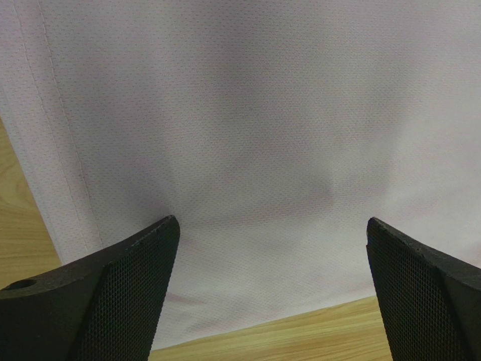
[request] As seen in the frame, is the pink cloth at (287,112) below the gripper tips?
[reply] no
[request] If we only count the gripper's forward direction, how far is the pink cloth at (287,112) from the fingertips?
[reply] 3.7 cm
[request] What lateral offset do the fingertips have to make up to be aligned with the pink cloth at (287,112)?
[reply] right 0.7 cm
